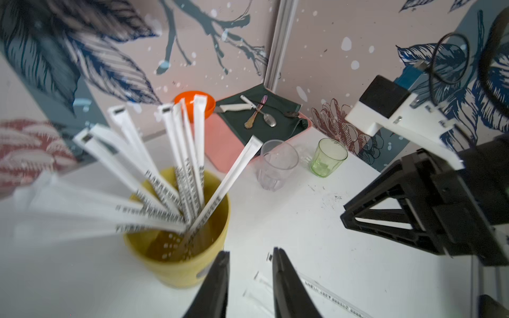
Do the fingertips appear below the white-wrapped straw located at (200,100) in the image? Yes.
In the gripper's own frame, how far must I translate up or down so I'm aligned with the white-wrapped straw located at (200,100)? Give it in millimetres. Move 48 mm up.
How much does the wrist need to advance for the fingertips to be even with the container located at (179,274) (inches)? 2.1 in from the fingertips.
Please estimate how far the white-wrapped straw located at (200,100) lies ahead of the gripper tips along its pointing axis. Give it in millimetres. That'd be 152 mm.
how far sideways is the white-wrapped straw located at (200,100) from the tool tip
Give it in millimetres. 60 mm to the left, more or less.
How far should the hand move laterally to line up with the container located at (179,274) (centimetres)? Close to 7.7 cm to the left.
